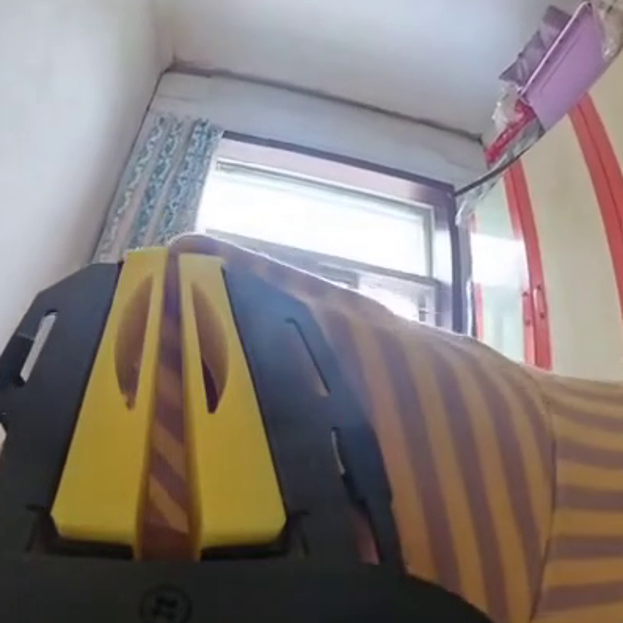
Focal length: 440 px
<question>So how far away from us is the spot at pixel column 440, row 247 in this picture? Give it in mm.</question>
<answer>3637 millimeters</answer>
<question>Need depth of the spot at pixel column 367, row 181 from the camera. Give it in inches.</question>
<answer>141.2 inches</answer>
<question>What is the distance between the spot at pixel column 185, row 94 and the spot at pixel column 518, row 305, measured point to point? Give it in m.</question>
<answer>2.828 meters</answer>
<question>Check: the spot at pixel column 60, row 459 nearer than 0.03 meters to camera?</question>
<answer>No</answer>
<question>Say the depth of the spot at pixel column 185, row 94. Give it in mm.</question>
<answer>3178 millimeters</answer>
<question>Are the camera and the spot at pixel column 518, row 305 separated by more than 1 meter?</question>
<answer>Yes</answer>
